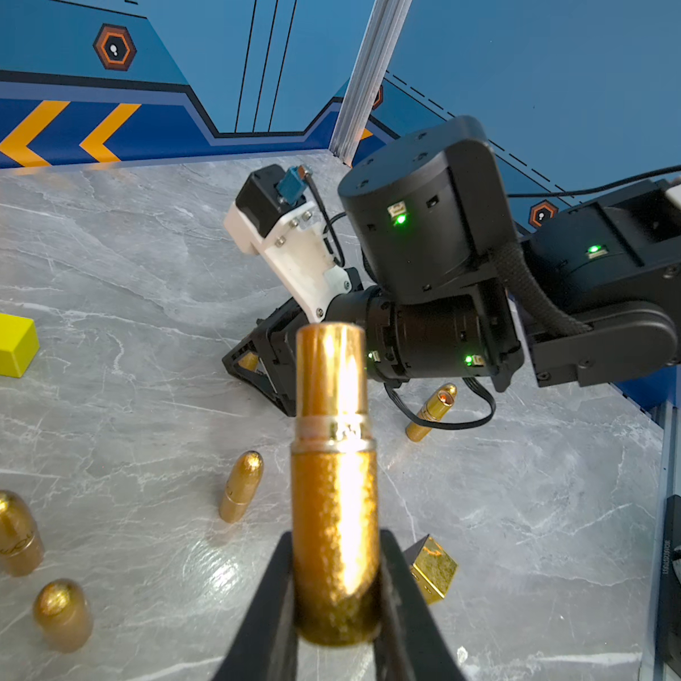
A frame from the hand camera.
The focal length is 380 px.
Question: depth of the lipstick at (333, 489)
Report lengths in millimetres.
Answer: 74 millimeters

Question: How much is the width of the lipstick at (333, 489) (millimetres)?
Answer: 17 millimeters

